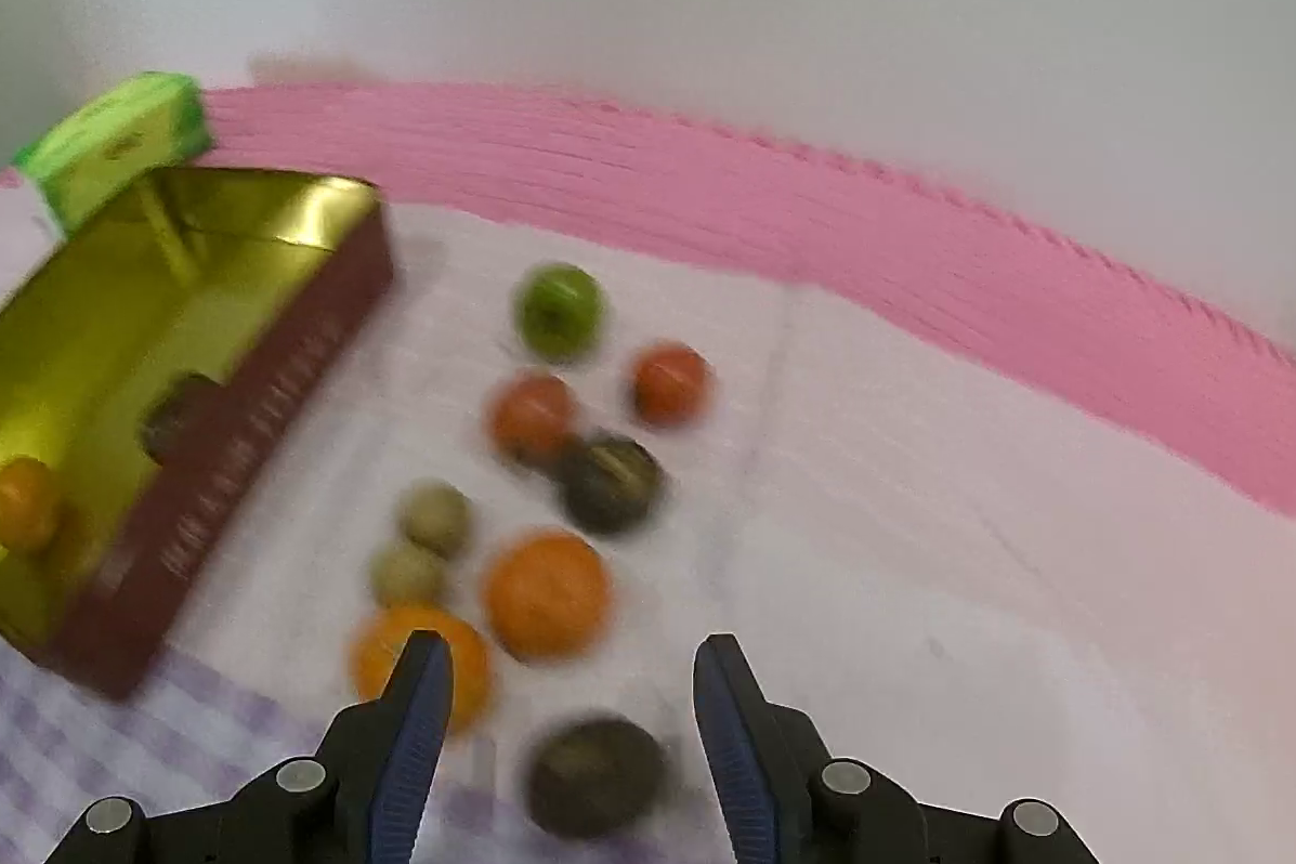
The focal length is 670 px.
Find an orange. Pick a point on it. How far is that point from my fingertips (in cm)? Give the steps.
Where the fingertips would meet: pixel (576, 658), depth ≈ 12.9 cm
Orange: pixel (545, 590), depth ≈ 19.0 cm
Ahead = object depth − fingertip depth = 19.0 − 12.9 = 6.1 cm
Right of the fingertips ≈ -0.9 cm
Down from the fingertips ≈ -0.3 cm
Total distance = √(ahead² + right² + down²) = √(6.1² + (-0.9)² + (-0.3)²) = 6.2 cm
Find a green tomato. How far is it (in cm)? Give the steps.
Pixel: (557, 301)
Edge pixels: (559, 264), (559, 361)
Size in the image = 361 − 264 = 97 px
True size ≈ 3.8 cm
Depth = focal length × true size / size in the image = 670 × 3.8 / 97 = 26.2 cm
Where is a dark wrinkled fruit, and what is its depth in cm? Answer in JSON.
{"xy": [599, 775], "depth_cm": 16.1}
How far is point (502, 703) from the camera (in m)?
0.197
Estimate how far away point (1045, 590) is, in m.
0.217
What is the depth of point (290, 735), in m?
0.189
